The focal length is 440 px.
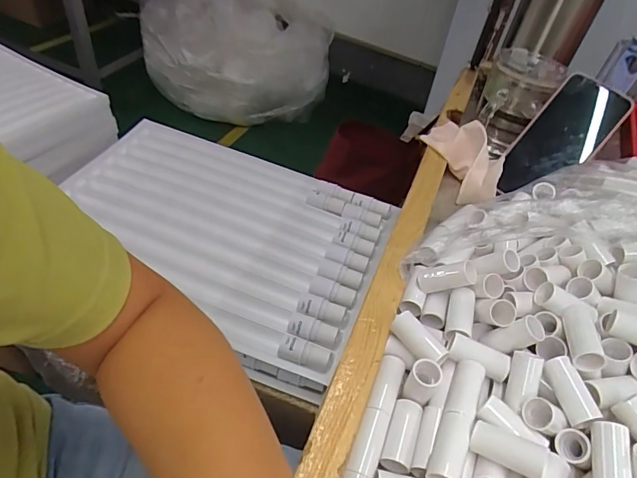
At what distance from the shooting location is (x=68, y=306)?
0.23m

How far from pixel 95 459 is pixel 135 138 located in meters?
0.49

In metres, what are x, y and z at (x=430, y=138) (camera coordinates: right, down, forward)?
(0.141, -0.126, 0.551)

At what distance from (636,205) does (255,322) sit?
407 mm

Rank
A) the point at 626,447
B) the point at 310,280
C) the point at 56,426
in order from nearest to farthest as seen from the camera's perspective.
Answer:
the point at 626,447 < the point at 56,426 < the point at 310,280

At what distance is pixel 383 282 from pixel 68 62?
165.6 centimetres

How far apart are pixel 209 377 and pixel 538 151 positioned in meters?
0.44

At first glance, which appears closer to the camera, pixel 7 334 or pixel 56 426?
pixel 7 334

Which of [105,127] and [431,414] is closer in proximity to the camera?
[431,414]

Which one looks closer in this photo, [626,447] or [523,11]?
[626,447]

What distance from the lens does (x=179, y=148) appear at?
0.72m

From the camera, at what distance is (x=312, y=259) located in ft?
1.91

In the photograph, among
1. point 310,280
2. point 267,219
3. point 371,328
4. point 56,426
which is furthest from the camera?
point 267,219

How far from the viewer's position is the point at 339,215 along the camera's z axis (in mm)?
645

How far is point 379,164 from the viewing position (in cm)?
92.0

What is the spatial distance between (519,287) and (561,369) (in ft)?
0.26

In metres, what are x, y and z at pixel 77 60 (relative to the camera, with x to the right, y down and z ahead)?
(-0.839, -0.622, 1.572)

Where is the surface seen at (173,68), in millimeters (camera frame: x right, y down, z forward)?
(-494, -579, 1526)

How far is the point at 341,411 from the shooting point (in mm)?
307

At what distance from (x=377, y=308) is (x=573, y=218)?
210mm

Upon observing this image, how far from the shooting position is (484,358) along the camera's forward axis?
338 mm

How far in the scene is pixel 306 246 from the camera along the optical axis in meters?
0.60

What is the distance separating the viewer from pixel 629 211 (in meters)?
0.40
